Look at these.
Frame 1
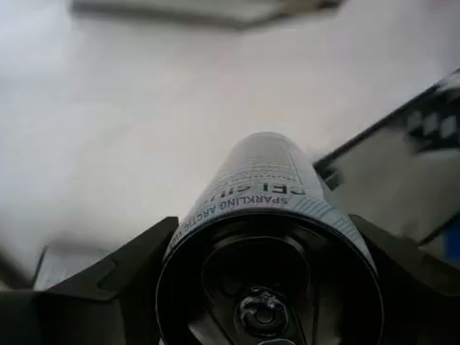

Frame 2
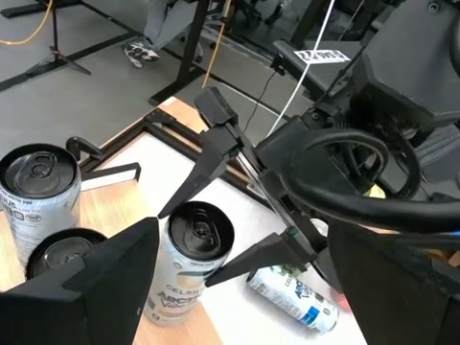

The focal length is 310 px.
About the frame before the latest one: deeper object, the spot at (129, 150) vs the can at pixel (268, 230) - The spot at (129, 150).
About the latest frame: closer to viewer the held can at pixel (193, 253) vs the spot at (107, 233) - The held can at pixel (193, 253).
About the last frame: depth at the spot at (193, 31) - 214.1 cm.
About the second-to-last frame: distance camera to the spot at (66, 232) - 38.3 cm.
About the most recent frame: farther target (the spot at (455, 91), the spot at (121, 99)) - The spot at (121, 99).
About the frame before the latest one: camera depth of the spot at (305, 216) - 6.8 cm.
